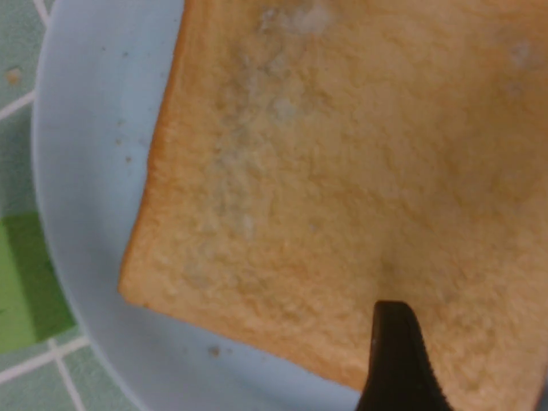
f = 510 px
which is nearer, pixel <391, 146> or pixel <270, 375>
Pixel <391, 146>
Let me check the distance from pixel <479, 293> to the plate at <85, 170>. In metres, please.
~0.119 m
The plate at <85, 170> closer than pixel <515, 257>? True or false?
False
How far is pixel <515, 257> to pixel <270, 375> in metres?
~0.078 m
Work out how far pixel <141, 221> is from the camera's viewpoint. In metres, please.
~0.145 m
